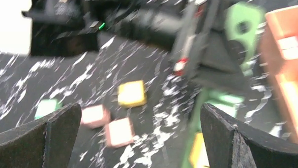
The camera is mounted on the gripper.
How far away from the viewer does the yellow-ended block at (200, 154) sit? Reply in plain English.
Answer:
The depth of the yellow-ended block at (200, 154) is 257 mm.
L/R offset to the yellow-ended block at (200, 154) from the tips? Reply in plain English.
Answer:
The lateral offset of the yellow-ended block at (200, 154) from the gripper fingertips is 68 mm right.
